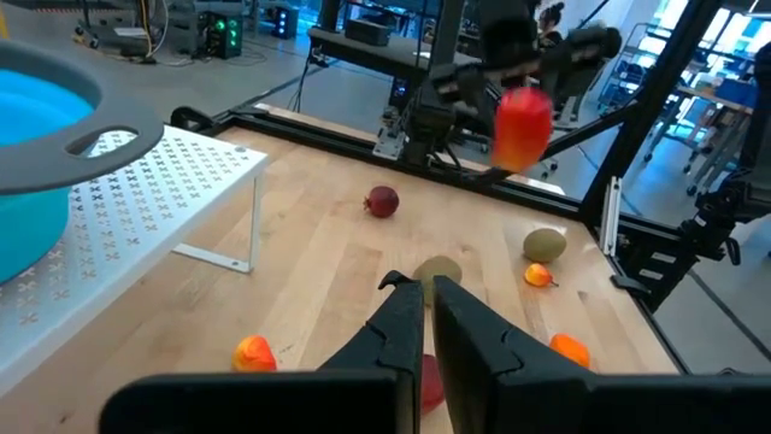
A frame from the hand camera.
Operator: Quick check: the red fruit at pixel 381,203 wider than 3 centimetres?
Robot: Yes.
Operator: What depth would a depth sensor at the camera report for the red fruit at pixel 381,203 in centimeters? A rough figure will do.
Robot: 58 centimetres.
